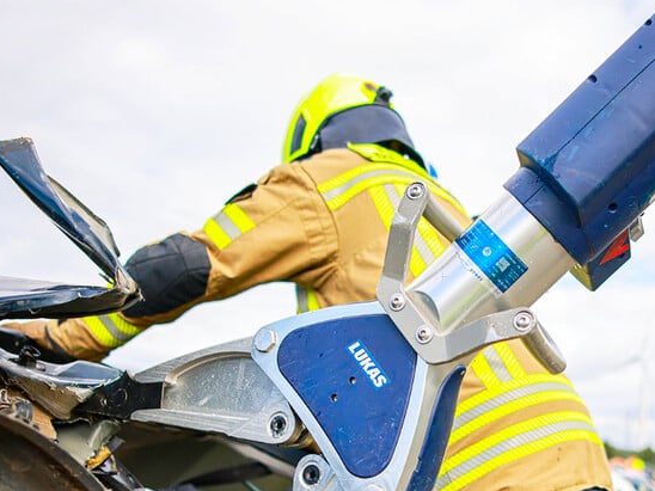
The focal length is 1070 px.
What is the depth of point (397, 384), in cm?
173.8
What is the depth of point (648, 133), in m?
1.686
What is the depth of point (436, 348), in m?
1.725
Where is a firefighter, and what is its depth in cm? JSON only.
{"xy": [484, 470], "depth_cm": 205.4}
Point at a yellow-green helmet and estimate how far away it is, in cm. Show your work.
Pixel: (346, 118)
Edges: (291, 122), (399, 116)
Size in pixels = sqrt((399 - 291)**2 + (122 - 116)**2) = 108 px
Real size ~ 25.4 cm
Depth = focal length * real size / size in pixels = 1070 * 25.4 / 108 = 251.6 cm
